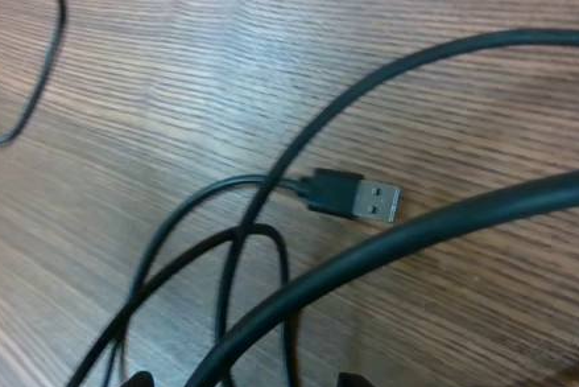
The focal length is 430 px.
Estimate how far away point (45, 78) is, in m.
0.252
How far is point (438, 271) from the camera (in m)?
0.132
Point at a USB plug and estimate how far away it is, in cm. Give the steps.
Pixel: (342, 196)
Opposite edges: (344, 217), (353, 173)
Size in the image = √((353 − 344)² + (217 − 173)²) = 45 px
Real size ≈ 1.5 cm
Distance = focal length × real size / size in the image = 430 × 1.5 / 45 = 14.3 cm
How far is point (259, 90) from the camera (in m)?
0.172
